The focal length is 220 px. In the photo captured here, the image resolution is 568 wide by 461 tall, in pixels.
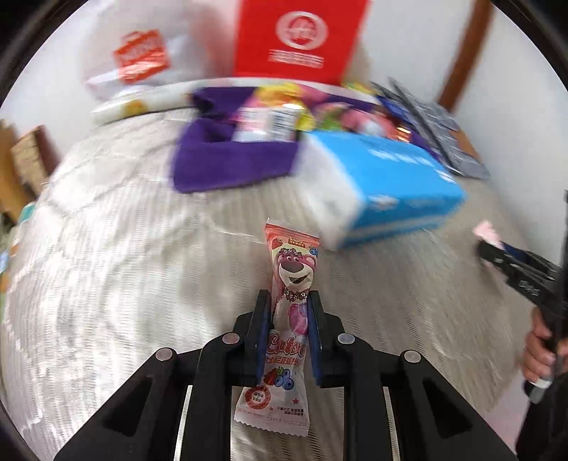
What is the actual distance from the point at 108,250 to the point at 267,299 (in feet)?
0.43

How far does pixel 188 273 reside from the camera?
13.3 centimetres

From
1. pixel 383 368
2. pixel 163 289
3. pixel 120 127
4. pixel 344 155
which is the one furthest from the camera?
pixel 120 127

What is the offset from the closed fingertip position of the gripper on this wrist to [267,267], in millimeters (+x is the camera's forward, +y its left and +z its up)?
(16, 14, 17)

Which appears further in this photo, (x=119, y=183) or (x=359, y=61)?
(x=359, y=61)

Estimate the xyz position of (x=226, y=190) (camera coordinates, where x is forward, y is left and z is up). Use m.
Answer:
(0.184, 0.055, 0.045)

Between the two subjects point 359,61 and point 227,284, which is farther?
point 359,61

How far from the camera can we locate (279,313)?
0.362 ft

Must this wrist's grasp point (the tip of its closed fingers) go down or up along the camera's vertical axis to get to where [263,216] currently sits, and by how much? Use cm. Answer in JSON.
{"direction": "up", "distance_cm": 5.5}

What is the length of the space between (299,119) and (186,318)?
0.702 ft

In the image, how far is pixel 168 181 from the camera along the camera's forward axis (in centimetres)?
18.1

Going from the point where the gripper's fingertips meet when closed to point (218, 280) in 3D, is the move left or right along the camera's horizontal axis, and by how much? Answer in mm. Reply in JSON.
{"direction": "left", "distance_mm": 44}

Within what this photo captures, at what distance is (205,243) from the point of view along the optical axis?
5.87 inches

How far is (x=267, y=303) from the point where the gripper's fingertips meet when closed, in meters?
0.03

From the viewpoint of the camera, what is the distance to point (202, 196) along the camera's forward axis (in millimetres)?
175

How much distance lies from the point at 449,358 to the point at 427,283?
0.07 metres

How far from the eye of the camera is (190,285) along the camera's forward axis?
12.9 cm

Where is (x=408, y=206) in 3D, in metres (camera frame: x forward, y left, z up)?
(0.147, -0.091, 0.027)

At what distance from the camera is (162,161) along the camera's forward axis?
199 millimetres

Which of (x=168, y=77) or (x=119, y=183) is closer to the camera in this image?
(x=119, y=183)

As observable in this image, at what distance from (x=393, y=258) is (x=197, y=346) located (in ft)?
0.53

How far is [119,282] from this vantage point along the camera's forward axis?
0.12 m

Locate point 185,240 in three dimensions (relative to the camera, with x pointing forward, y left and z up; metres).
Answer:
(0.147, 0.075, 0.001)

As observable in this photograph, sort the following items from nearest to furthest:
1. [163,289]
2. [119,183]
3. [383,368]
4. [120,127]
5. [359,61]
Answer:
1. [383,368]
2. [163,289]
3. [119,183]
4. [120,127]
5. [359,61]

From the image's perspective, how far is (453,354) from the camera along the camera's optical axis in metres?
0.12

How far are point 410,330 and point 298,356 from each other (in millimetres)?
93

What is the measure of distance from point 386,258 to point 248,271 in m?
0.11
